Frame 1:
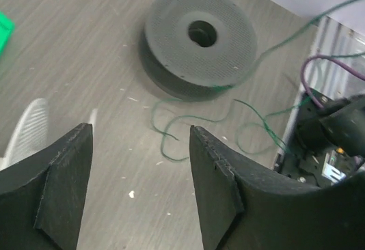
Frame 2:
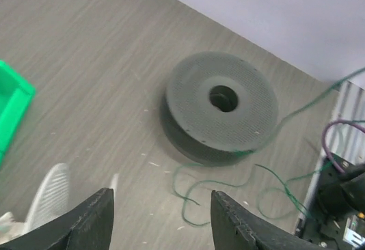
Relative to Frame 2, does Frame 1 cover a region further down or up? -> down
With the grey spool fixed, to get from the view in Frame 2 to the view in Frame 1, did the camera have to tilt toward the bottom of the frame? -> yes
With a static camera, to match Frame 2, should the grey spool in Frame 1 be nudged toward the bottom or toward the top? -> toward the bottom
